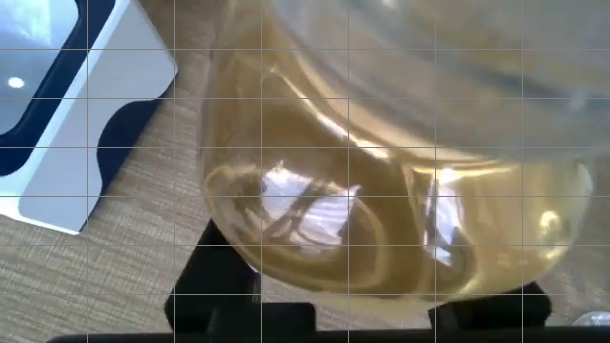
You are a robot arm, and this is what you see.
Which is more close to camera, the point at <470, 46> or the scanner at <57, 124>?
the scanner at <57, 124>

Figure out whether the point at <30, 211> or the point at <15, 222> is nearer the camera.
the point at <30, 211>

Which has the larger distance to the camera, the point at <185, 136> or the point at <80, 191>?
the point at <185, 136>

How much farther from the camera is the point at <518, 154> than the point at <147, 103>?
approximately 3.2 cm

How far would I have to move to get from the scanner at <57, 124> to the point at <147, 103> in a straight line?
approximately 4.9 cm

